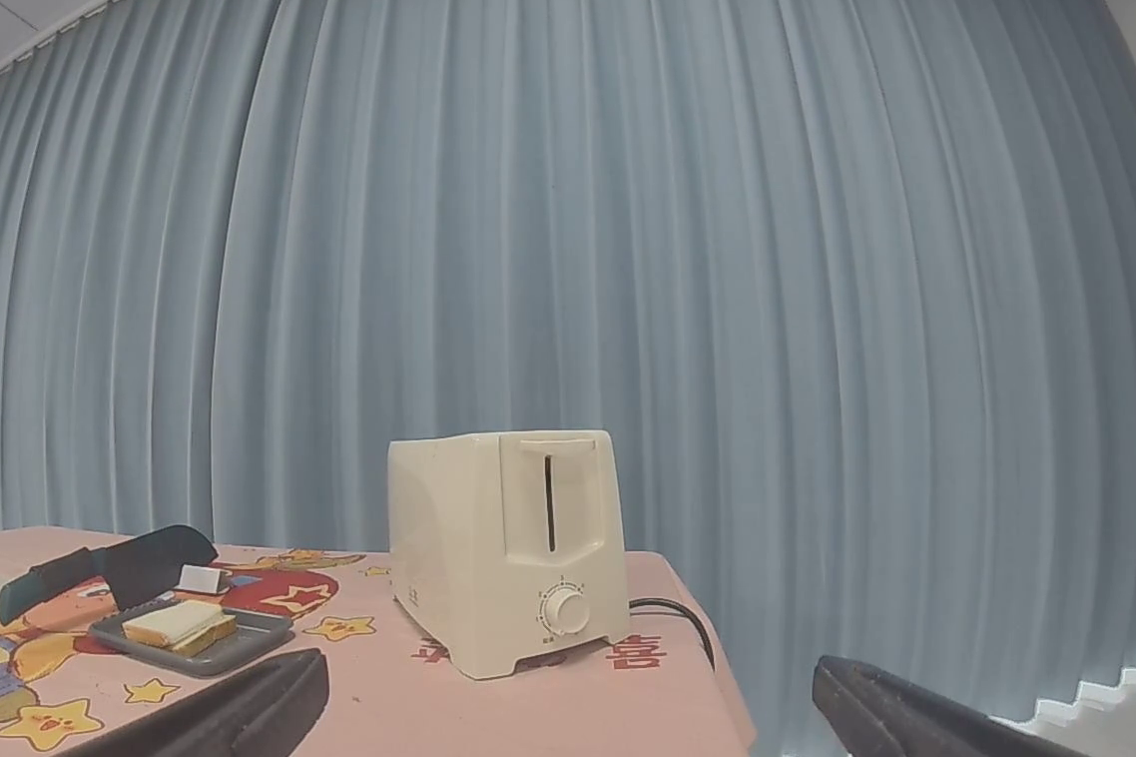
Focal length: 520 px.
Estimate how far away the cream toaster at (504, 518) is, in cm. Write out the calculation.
Real span: about 15.5 cm
Edge pixels: (498, 432), (515, 667)
Apparent span = sqrt((515 - 498)^2 + (667 - 432)^2) = 236 px
Distance from the camera = focal length * real span / apparent span = 520 * 15.5 / 236 = 34.2 cm
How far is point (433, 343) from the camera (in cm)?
121.3
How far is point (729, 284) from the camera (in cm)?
119.4
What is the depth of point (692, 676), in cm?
30.7
